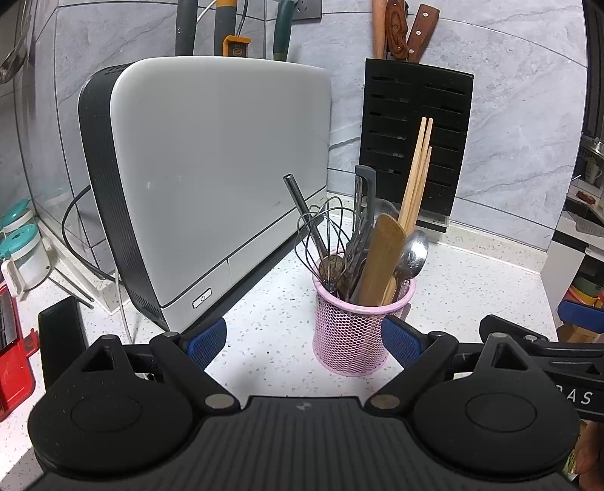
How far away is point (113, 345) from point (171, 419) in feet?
0.162

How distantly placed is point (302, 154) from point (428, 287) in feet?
0.886

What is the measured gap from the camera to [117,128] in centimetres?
15.2

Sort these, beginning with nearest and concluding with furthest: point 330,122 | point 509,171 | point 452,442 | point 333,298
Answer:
1. point 452,442
2. point 333,298
3. point 509,171
4. point 330,122

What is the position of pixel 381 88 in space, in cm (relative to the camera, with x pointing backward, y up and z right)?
(-36.0, 24.4, 11.7)

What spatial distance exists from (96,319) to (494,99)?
67.7cm

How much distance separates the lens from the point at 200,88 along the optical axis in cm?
20.2

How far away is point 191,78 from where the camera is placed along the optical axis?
0.190m

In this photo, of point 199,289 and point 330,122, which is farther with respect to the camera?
point 330,122

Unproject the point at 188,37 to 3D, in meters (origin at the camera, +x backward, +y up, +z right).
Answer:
(-0.220, 0.232, -0.124)

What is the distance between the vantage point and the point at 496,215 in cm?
41.2

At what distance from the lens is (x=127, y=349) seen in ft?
0.283

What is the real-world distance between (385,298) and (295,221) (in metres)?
0.270

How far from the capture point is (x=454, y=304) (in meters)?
0.343

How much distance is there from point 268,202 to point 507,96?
0.415 metres

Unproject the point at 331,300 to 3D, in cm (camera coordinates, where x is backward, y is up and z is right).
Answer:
(-21.4, -3.7, 2.1)

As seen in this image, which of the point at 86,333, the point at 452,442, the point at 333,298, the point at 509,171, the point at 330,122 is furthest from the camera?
the point at 330,122

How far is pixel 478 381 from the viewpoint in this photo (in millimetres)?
59

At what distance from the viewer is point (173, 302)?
0.255 m

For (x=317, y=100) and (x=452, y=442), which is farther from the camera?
(x=317, y=100)

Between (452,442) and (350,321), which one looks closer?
(452,442)

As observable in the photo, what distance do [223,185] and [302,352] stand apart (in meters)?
0.193

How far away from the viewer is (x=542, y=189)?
0.343 m
